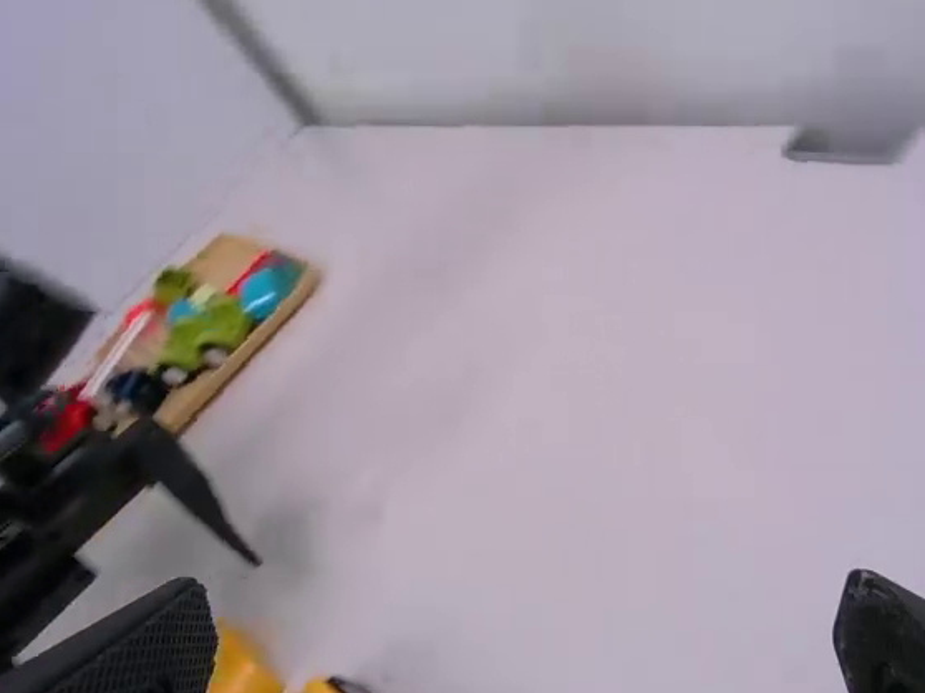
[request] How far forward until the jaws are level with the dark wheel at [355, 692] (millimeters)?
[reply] 116 millimetres
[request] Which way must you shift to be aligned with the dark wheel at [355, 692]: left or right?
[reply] left
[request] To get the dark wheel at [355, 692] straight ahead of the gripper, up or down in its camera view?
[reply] down
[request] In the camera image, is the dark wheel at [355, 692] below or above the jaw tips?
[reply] below
